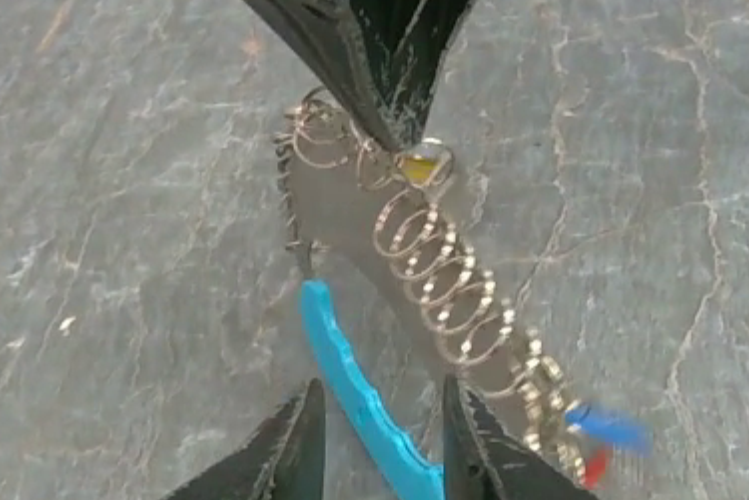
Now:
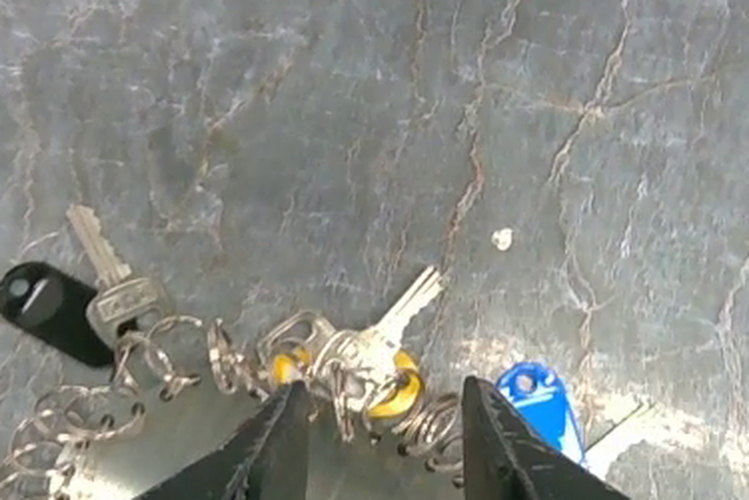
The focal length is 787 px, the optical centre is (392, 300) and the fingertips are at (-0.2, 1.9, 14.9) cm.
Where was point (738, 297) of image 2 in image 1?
[680, 367]
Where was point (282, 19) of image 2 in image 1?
[316, 236]
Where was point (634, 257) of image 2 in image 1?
[589, 349]
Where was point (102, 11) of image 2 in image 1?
[196, 248]
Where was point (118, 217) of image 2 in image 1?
[198, 369]
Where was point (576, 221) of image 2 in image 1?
[539, 331]
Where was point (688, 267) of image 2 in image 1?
[635, 351]
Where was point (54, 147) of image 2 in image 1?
[157, 331]
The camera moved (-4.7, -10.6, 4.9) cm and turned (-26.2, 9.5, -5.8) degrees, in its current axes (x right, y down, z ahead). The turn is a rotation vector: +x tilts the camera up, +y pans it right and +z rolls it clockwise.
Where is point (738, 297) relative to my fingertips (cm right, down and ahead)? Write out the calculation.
Match in image 1: (680, 367)
Lens distortion: small
With the camera's turn undone = (680, 367) rotated by (26.2, -9.5, 5.8) degrees = (560, 22)
Disparity in y = 22 - 297 = -275 px
Pixels from centre = 22 - 300 = -278 px
Depth = (focal length * move down - pixels from centre * move ahead) / disparity = (787 * (-10.6) - (-278) * 4.9) / (-275) = (-8342.2 - (-1362.2)) / (-275) = -6980 / (-275) = 25.4 cm
Right of the camera = (x - centre x) * depth / focal length = (738 - 392) * 25.4 / 787 = 11.2 cm
Down from the camera = (y - centre y) * depth / focal length = (297 - 300) * 25.4 / 787 = -0.1 cm
From the fingertips = (right, down, depth) - fingertips = (11.2, -0.1, 25.4) - (-0.2, 1.9, 14.9) = (11.4, -2.0, 10.5) cm
Between the fingers? no
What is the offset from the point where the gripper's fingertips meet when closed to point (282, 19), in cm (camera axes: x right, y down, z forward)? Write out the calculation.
Match in image 1: (316, 236)
Lens distortion: small
With the camera's turn undone = (316, 236) rotated by (26.2, -9.5, 5.8) degrees = (184, -197)
Disparity in y = -197 - 19 = -216 px
Pixels from centre = -197 - 300 = -497 px
Depth = (focal length * move down - pixels from centre * move ahead) / disparity = (787 * (-10.6) - (-497) * 4.9) / (-216) = (-8342.2 - (-2435.3)) / (-216) = -5906.9 / (-216) = 27.3 cm
Right of the camera = (x - centre x) * depth / focal length = (282 - 392) * 27.3 / 787 = -3.8 cm
Down from the camera = (y - centre y) * depth / focal length = (19 - 300) * 27.3 / 787 = -9.7 cm
From the fingertips = (right, down, depth) - fingertips = (-3.8, -9.7, 27.3) - (-0.2, 1.9, 14.9) = (-3.6, -11.6, 12.4) cm
Between the fingers? no
